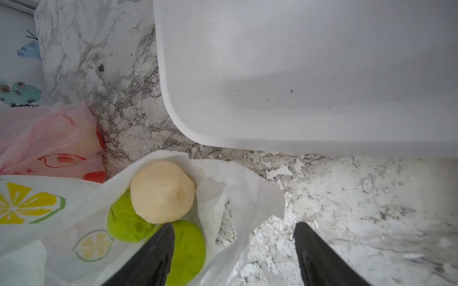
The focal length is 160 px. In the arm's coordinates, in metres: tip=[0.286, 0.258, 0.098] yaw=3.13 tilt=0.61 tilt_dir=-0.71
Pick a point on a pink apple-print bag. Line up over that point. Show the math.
Pink apple-print bag: at (49, 139)
Spot straight below the gripper: (270, 185)
Gap right in the image ≈ -0.325 m
Gap up in the image ≈ 0.038 m
Image right, in the arm's axes = (cos(yaw), sin(yaw)) = (cos(3.13), sin(3.13)) = (-1.000, 0.012)
Image up, in the arm's axes = (-sin(yaw), cos(yaw)) = (-0.012, -1.000)
Move = gap right * image right + gap up * image up = -0.325 * (-1.000, 0.012) + 0.038 * (-0.012, -1.000) = (0.325, -0.042) m
Target = tip + move = (0.286, 0.258) + (0.325, -0.042) = (0.611, 0.216) m
Length of the move = sqrt(0.325^2 + (-0.042)^2) = 0.328 m
Lined up before moving (within 0.02 m)? 0.328 >= 0.02, so no
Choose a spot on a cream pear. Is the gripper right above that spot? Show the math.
Cream pear: at (162, 191)
Spot straight below the gripper: (270, 185)
Gap right in the image ≈ -0.096 m
Gap up in the image ≈ -0.004 m
Image right, in the arm's axes = (cos(yaw), sin(yaw)) = (cos(3.13), sin(3.13)) = (-1.000, 0.012)
Image up, in the arm's axes = (-sin(yaw), cos(yaw)) = (-0.012, -1.000)
Move = gap right * image right + gap up * image up = -0.096 * (-1.000, 0.012) + (-0.004) * (-0.012, -1.000) = (0.096, 0.003) m
Target = tip + move = (0.286, 0.258) + (0.096, 0.003) = (0.382, 0.261) m
Length of the move = sqrt(0.096^2 + 0.003^2) = 0.096 m
Lined up (within 0.02 m)? 0.096 >= 0.02, so no
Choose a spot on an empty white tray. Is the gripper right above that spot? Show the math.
Empty white tray: at (297, 74)
Spot straight below the gripper: (270, 185)
Gap right in the image ≈ 0.024 m
Gap up in the image ≈ 0.106 m
Image right, in the arm's axes = (cos(yaw), sin(yaw)) = (cos(3.13), sin(3.13)) = (-1.000, 0.012)
Image up, in the arm's axes = (-sin(yaw), cos(yaw)) = (-0.012, -1.000)
Move = gap right * image right + gap up * image up = 0.024 * (-1.000, 0.012) + 0.106 * (-0.012, -1.000) = (-0.025, -0.106) m
Target = tip + move = (0.286, 0.258) + (-0.025, -0.106) = (0.261, 0.152) m
Length of the move = sqrt((-0.025)^2 + (-0.106)^2) = 0.109 m
Lined up (within 0.02 m)? 0.109 >= 0.02, so no
